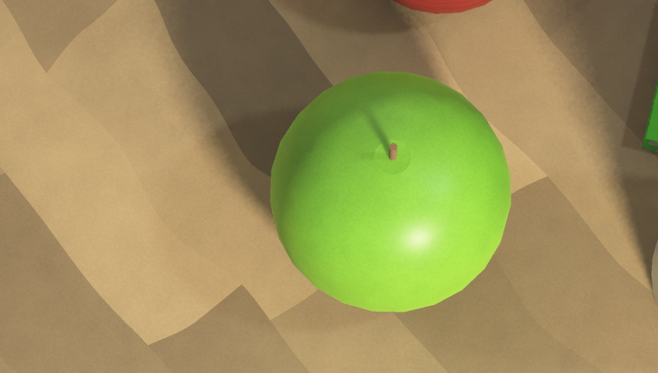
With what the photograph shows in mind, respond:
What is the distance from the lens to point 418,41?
0.674 m

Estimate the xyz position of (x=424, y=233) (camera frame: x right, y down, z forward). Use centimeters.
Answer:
(3.0, 1.5, 58.0)

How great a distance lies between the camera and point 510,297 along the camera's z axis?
2.113ft

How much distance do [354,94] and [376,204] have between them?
4.1cm

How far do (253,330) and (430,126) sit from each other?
0.108 m

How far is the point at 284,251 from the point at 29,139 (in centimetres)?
10.3

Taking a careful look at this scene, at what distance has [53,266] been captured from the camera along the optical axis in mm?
650

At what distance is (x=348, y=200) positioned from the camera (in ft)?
1.905

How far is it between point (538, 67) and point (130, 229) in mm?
161

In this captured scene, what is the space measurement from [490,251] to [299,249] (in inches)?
2.50

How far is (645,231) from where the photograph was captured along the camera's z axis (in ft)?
2.135

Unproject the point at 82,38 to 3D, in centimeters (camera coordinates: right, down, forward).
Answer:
(-9.2, -5.5, 67.6)

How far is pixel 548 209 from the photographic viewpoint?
2.145ft

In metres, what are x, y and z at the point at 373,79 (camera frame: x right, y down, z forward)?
(0.015, -0.035, 0.603)

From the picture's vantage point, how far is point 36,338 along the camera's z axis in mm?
642

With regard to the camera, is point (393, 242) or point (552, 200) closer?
point (393, 242)

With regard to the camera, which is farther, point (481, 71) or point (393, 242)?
point (481, 71)

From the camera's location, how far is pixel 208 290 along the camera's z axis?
64.6 centimetres

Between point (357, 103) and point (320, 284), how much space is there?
0.062m

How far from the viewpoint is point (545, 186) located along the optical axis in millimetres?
656
